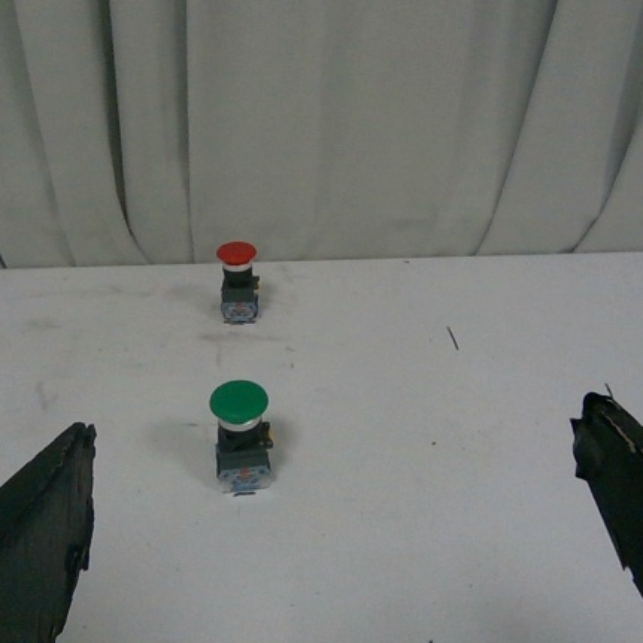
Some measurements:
Input: If you want to line up with the green button at (237, 436), is it a left or a right move?
1. right
2. left
Output: 2.
Input: From the hand camera, give the green button at (237, 436)'s vertical offset from the gripper centerline.
1. down: 21.8 cm
2. up: 21.8 cm
Output: 1.
